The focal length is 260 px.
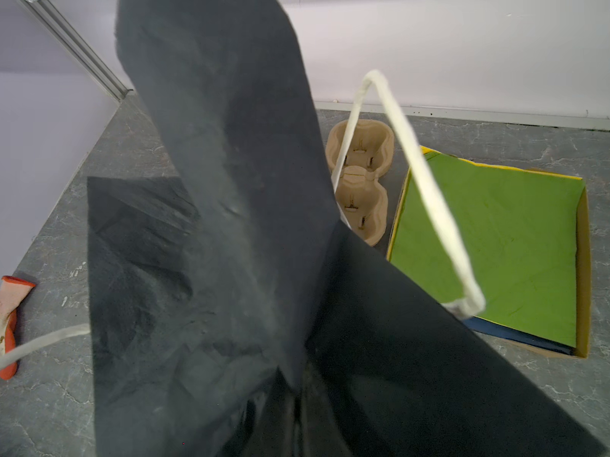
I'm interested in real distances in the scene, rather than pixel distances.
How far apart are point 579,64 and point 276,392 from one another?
576mm

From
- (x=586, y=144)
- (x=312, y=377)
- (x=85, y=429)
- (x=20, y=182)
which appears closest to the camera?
(x=312, y=377)

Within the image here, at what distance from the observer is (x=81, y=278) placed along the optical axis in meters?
0.48

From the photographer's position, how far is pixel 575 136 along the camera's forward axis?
1.373 ft

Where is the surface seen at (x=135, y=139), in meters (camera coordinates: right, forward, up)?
(-0.407, 0.592, 0.200)

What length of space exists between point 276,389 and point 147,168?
60.8 cm

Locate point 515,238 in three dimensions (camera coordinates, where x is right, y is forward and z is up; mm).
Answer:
(265, 335, -11)

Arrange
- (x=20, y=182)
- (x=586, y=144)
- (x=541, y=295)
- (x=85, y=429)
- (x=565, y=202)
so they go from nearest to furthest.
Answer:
(x=541, y=295)
(x=565, y=202)
(x=85, y=429)
(x=586, y=144)
(x=20, y=182)

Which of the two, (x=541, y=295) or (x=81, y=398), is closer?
(x=541, y=295)

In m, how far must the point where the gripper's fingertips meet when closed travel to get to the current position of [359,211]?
0.34

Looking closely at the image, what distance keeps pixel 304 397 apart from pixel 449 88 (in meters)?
0.55

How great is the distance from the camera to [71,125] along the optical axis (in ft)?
2.01

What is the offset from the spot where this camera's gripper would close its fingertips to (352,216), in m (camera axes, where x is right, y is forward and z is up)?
(0.081, 0.319, 0.067)

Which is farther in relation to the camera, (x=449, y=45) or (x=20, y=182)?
(x=20, y=182)

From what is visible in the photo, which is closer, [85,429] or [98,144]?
[85,429]

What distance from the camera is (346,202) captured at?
1.358 ft

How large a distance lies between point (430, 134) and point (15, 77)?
841 millimetres

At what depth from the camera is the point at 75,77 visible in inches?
23.61

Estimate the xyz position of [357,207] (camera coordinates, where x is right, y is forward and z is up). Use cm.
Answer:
(8.4, 41.6, 3.3)

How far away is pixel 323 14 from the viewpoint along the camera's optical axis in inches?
16.01

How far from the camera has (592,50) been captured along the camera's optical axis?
36.3cm

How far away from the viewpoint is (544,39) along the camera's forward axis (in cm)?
36.6

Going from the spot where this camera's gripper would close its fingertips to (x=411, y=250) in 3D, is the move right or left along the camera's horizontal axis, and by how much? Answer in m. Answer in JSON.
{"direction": "right", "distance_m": 0.144}

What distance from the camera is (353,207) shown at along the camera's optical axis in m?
0.42

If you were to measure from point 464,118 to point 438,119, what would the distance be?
48 millimetres

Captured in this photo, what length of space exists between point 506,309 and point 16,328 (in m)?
0.79

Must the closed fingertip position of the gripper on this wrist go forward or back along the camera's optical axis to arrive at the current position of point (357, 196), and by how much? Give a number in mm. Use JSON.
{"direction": "forward", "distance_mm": 305}
